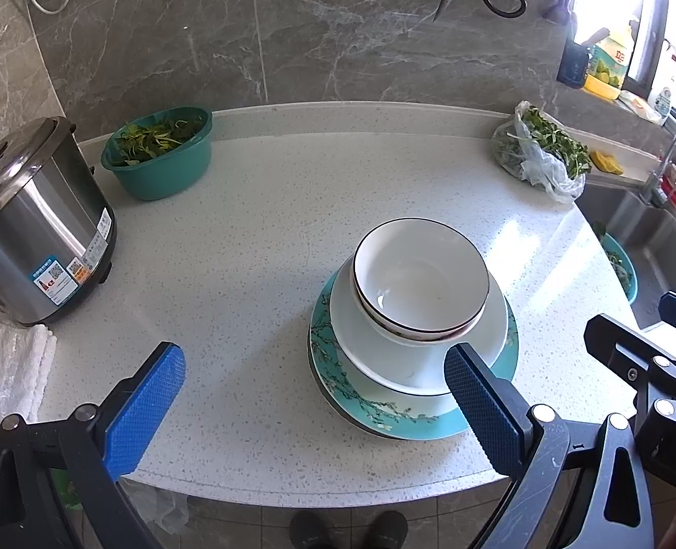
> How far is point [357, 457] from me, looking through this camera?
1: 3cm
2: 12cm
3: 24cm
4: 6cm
3
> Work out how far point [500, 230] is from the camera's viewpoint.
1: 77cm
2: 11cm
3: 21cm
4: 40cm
4
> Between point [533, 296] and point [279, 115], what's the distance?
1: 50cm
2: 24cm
1
